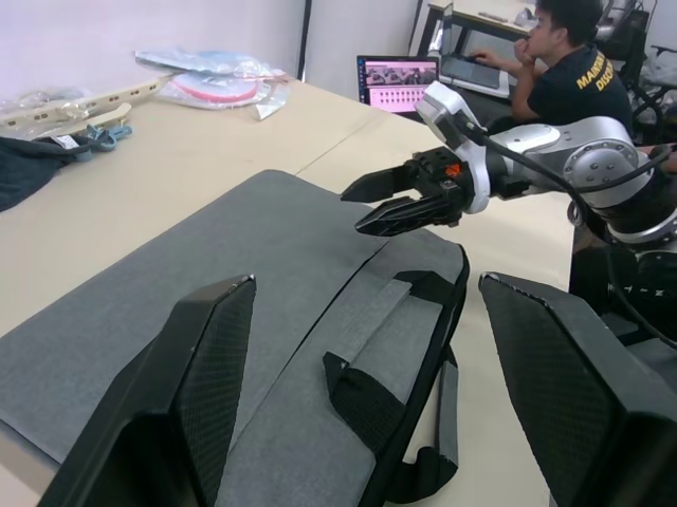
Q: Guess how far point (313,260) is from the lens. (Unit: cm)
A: 39.4 cm.
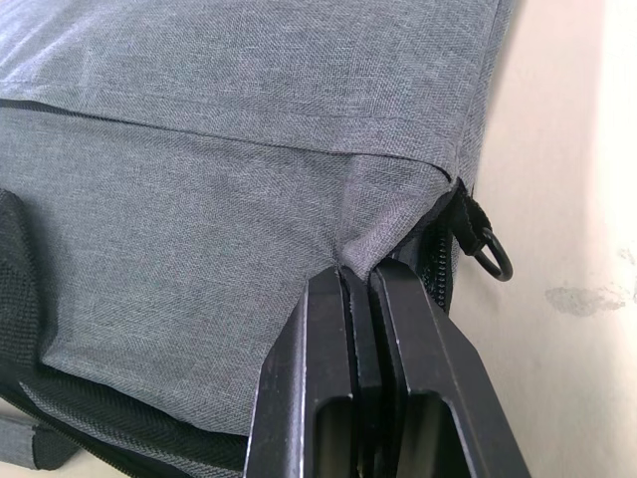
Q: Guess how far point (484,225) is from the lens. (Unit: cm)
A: 9.6 cm.
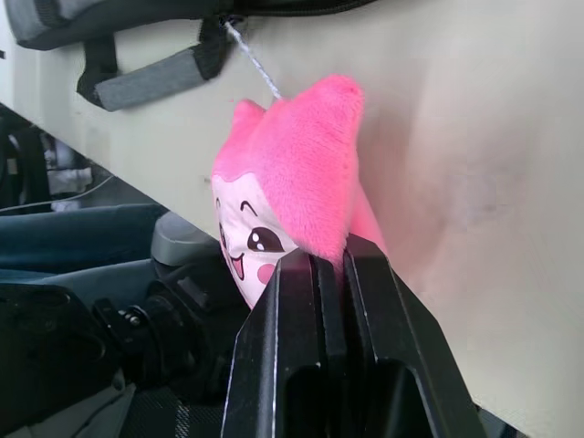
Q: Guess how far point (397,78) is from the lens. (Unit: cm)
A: 14.4 cm.
